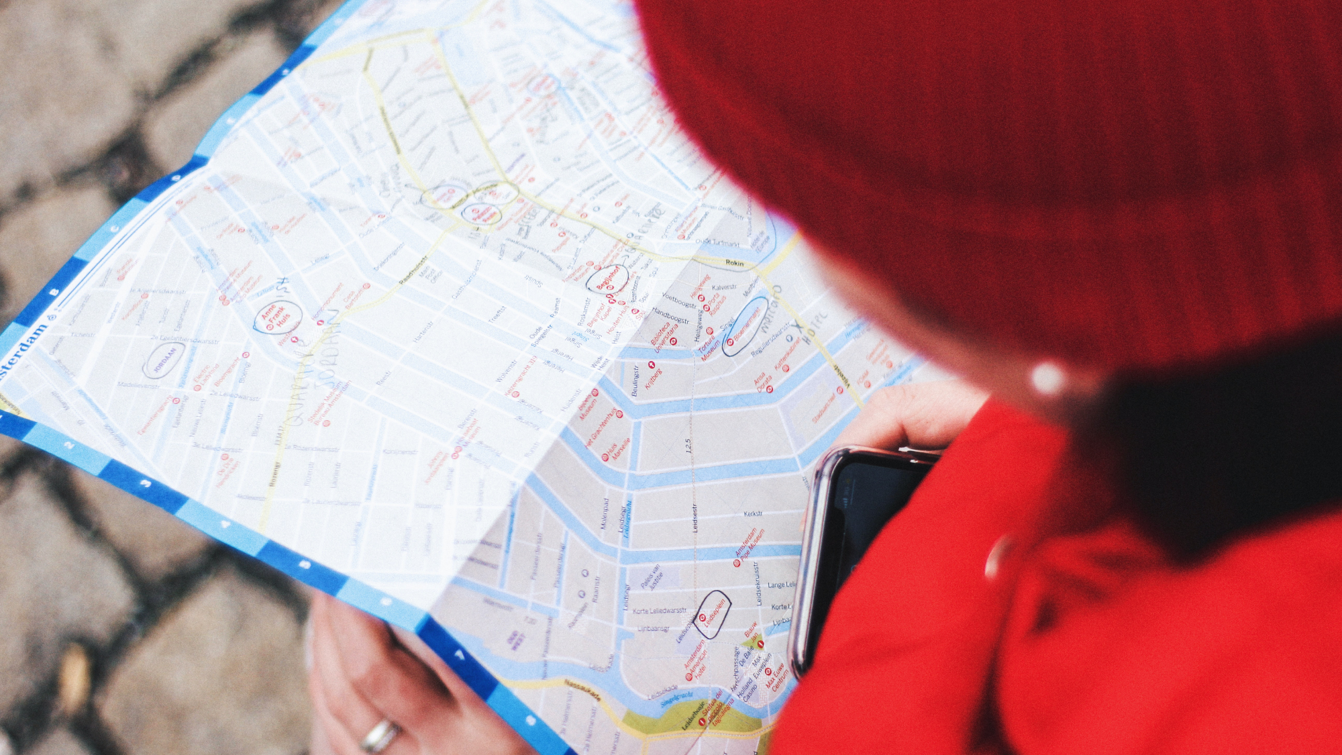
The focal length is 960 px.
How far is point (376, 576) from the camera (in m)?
0.27
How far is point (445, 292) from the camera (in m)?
0.30
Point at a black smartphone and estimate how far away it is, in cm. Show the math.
Pixel: (844, 529)
Edge pixels: (788, 658), (884, 451)
Size in the image = √((884 − 788)² + (658 − 451)²) = 228 px
Real size ≈ 7.5 cm
Distance from the camera = focal length × real size / size in the image = 960 × 7.5 / 228 = 31.6 cm
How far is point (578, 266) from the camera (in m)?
0.32
